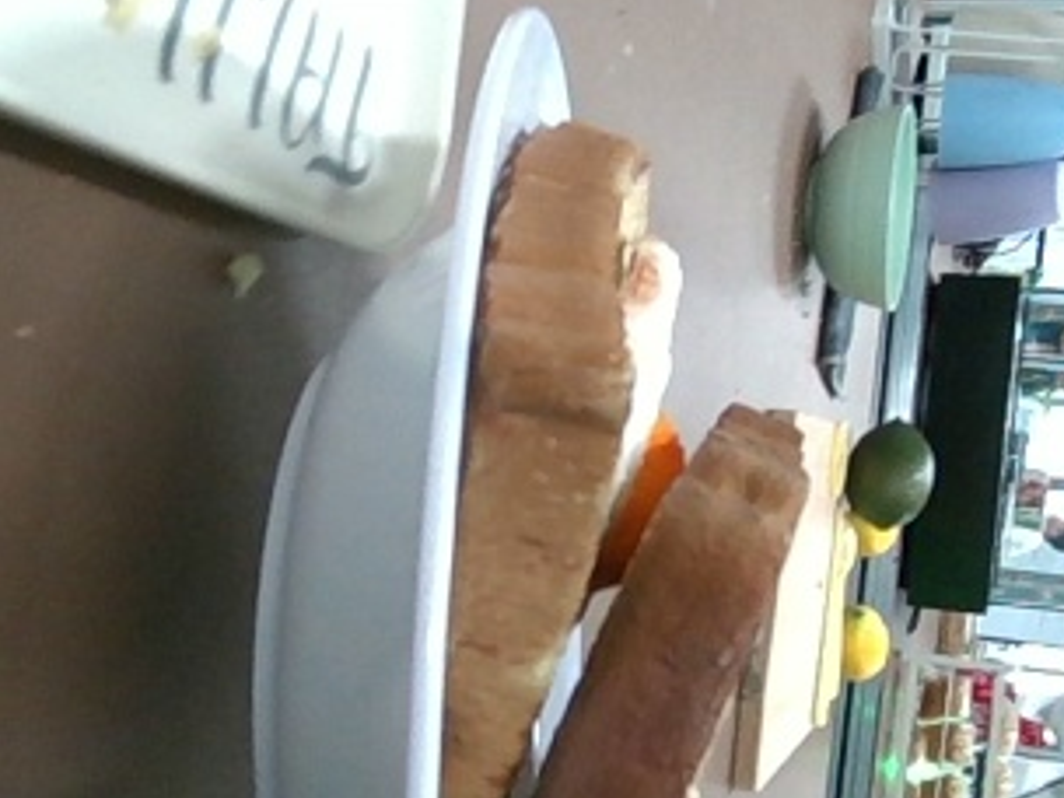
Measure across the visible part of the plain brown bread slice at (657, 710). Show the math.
Real size ≈ 1.8 cm
Edges: (583, 679), (712, 734)
Size in the image = √((712 − 583)² + (734 − 679)²) = 140 px
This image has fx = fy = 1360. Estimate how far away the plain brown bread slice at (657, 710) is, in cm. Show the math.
Distance from the camera = focal length × real size / size in the image = 1360 × 1.8 / 140 = 17.5 cm
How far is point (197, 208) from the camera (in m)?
0.243
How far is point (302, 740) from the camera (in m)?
0.182
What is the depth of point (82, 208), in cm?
21.4
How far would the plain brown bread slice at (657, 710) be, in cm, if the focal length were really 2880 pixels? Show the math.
Distance from the camera = focal length × real size / size in the image = 2880 × 1.8 / 140 = 37.0 cm
